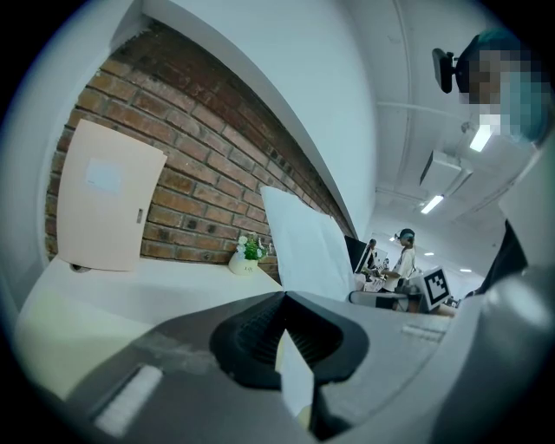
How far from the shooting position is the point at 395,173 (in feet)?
7.032

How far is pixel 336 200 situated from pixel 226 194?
1027mm

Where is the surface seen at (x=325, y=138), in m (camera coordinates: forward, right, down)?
(0.559, 0.224, -0.428)

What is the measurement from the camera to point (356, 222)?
1.879 metres

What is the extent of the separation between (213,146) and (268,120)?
0.883 ft

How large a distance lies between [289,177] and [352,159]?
63.5cm

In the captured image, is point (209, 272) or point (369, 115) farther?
point (369, 115)

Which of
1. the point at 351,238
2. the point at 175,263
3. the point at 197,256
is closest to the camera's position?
the point at 175,263

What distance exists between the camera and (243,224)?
0.572m

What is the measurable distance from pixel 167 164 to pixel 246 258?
1.432 ft

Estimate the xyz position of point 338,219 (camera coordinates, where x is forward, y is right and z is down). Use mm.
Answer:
(1554, 728, -64)

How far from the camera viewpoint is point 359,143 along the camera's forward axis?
930 mm

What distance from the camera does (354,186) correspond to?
1157mm

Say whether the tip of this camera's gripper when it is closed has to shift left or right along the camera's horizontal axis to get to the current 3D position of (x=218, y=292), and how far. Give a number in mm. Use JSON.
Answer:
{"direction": "left", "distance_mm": 204}

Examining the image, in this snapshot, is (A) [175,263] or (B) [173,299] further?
(A) [175,263]

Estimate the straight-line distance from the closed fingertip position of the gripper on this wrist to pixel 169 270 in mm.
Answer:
430

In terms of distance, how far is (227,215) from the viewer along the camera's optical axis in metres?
0.501

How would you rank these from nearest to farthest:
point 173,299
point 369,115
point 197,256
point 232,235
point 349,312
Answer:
point 349,312 → point 173,299 → point 197,256 → point 232,235 → point 369,115

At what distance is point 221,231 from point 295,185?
48.0 cm

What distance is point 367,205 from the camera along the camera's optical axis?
222.4 centimetres

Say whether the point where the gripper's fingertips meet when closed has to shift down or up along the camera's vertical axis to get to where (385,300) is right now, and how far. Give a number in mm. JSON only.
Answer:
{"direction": "down", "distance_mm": 76}

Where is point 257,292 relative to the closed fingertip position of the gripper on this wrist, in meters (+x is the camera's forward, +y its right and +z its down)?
(0.354, -0.093, 0.205)

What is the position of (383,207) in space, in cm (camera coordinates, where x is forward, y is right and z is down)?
(344.7, 321.9, -53.9)

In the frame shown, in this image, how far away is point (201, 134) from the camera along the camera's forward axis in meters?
0.330

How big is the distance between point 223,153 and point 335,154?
1.997 feet

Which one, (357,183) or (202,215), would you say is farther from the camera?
(357,183)

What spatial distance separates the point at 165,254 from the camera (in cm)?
35.9
